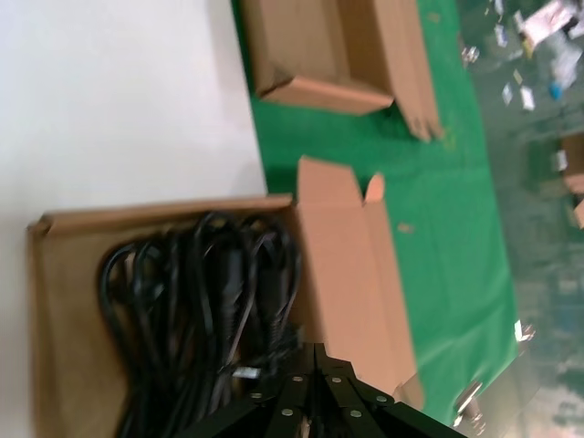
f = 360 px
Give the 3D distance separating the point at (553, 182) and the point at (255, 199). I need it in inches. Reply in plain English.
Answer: From the point at (553, 182) to the point at (255, 199) it is 162.1 inches.
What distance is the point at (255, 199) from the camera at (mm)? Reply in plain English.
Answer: Seen from the camera, the point at (255, 199) lies at a depth of 280 millimetres.
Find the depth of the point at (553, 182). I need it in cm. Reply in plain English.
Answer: From where the picture was taken, the point at (553, 182) is about 347.0 centimetres away.
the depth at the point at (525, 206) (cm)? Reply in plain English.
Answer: From where the picture was taken, the point at (525, 206) is about 293.5 centimetres away.
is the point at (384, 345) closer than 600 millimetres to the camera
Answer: yep
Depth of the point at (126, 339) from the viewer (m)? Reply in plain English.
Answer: The estimated depth of the point at (126, 339) from the camera is 0.248 metres.
